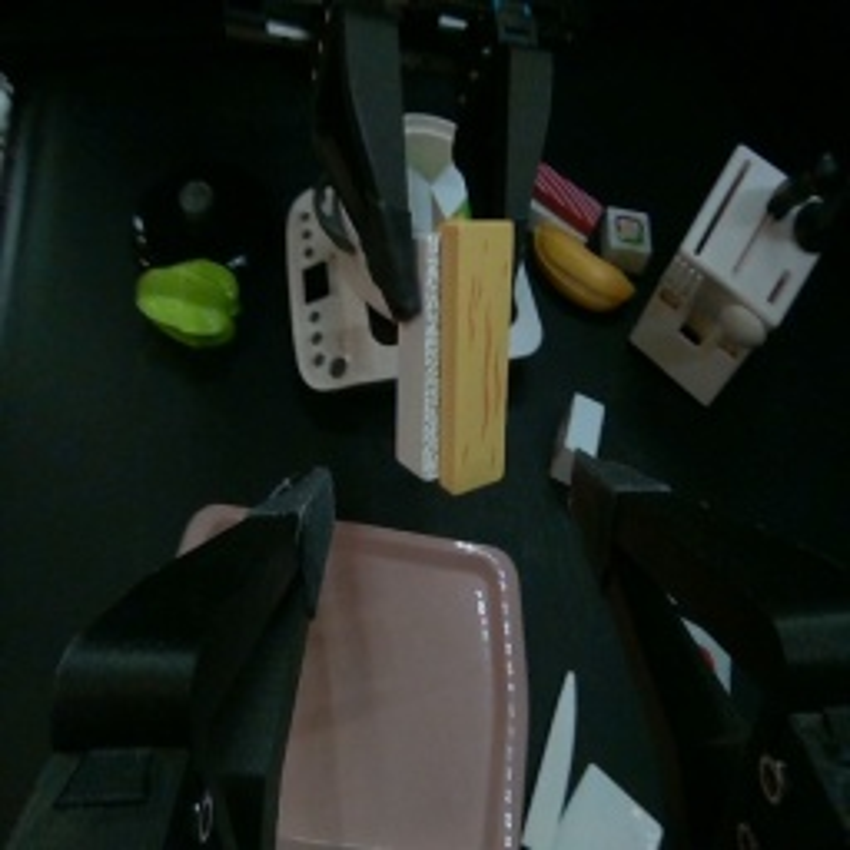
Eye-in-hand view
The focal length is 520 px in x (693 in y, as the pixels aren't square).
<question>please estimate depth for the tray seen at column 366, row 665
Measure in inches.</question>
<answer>13.1 inches</answer>
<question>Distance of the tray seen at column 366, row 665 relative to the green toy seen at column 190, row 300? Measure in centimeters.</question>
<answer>23.9 centimeters</answer>
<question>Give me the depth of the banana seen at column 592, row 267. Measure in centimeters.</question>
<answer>44.5 centimeters</answer>
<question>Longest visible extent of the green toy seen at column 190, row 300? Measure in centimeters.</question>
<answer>7.4 centimeters</answer>
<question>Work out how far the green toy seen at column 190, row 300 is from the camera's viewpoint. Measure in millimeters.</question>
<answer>391 millimeters</answer>
